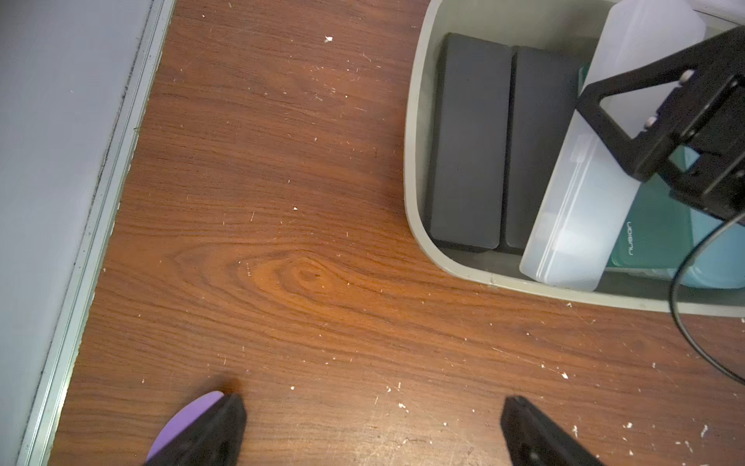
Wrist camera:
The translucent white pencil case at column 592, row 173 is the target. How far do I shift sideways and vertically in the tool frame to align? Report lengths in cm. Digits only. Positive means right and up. (16.0, 4.6)
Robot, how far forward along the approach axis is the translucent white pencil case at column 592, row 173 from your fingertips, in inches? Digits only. 5.1
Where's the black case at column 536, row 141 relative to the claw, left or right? right
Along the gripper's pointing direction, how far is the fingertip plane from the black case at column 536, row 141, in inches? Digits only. 8.3
